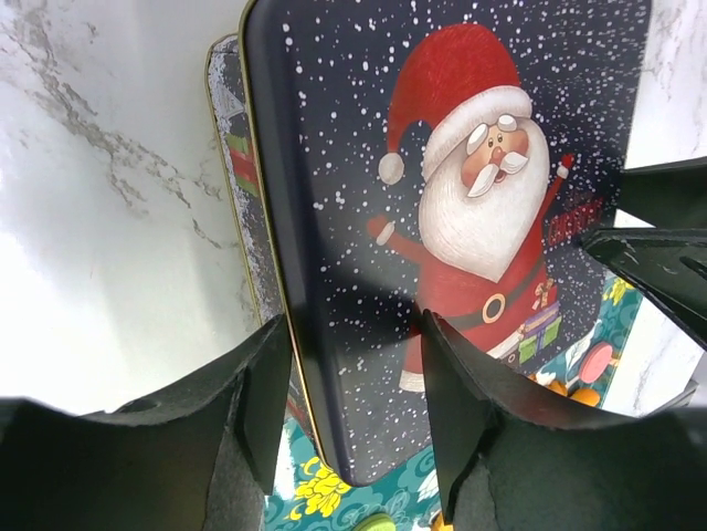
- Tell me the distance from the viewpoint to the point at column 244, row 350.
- roughly 10.6cm
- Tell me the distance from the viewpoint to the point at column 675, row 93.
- roughly 31.8cm
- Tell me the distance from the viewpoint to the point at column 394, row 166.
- roughly 12.4cm
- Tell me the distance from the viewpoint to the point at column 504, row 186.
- roughly 15.4cm
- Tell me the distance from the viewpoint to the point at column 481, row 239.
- roughly 15.5cm
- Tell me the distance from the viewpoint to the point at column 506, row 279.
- roughly 17.2cm
